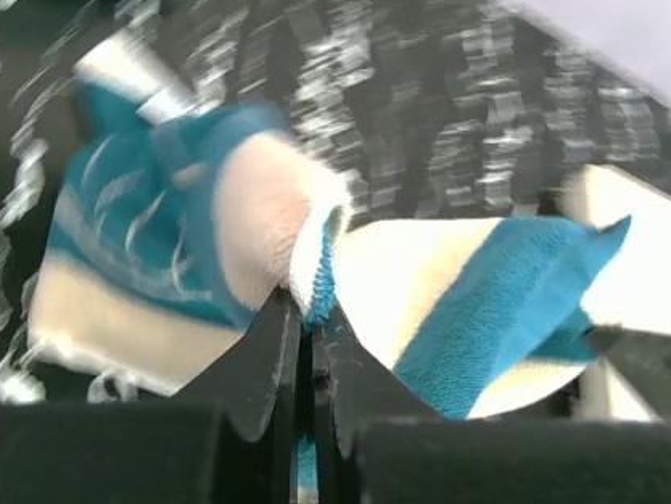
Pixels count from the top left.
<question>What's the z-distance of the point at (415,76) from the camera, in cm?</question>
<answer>62.5 cm</answer>
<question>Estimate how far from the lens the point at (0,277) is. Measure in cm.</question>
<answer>37.0 cm</answer>
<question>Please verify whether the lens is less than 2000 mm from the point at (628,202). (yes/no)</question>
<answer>Yes</answer>
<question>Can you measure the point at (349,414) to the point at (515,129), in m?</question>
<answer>0.666 m</answer>
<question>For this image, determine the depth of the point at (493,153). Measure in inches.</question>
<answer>26.0 in</answer>
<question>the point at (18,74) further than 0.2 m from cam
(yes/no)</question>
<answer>Yes</answer>
